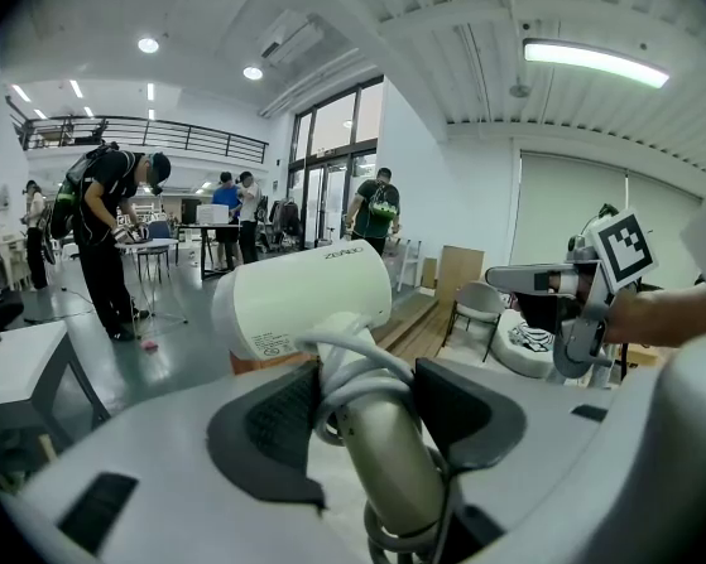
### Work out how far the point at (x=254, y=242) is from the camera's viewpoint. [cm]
278.3cm.

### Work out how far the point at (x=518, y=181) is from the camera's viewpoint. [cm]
178.6cm.

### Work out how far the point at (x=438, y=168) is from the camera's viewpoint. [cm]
244.7cm.

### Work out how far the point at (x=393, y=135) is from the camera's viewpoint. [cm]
276.7cm.

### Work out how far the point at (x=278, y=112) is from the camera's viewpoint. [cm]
467.9cm.

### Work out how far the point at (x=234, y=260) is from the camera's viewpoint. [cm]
302.0cm.

